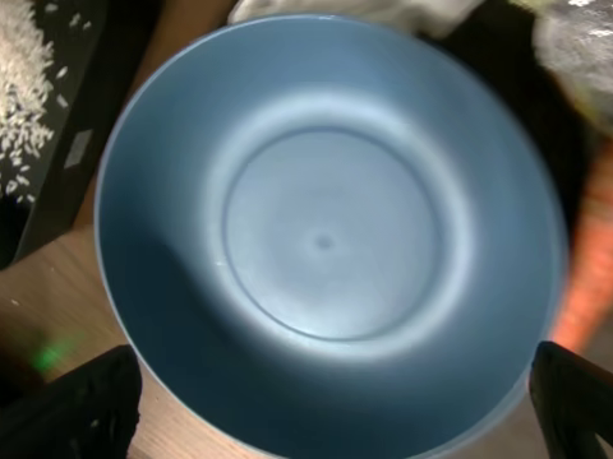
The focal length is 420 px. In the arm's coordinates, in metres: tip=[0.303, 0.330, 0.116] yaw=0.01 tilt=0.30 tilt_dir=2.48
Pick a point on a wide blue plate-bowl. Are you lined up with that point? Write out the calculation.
Wide blue plate-bowl: pixel (331, 237)
Going straight down, the gripper lands at: (383, 239)
Gap right in the image ≈ -0.027 m
Gap up in the image ≈ -0.001 m
Image right, in the arm's axes = (cos(yaw), sin(yaw)) = (cos(0.01), sin(0.01)) = (1.000, 0.010)
Image up, in the arm's axes = (-sin(yaw), cos(yaw)) = (-0.010, 1.000)
Move = gap right × image right + gap up × image up = -0.027 × (1.000, 0.010) + (-0.001) × (-0.010, 1.000) = (-0.027, -0.001) m
Goal = tip + move = (0.303, 0.330) + (-0.027, -0.001) = (0.276, 0.329) m
Length of the move = √((-0.027)² + (-0.001)²) = 0.027 m
Lined up (within 0.02 m)? 0.027 ≥ 0.02, so no
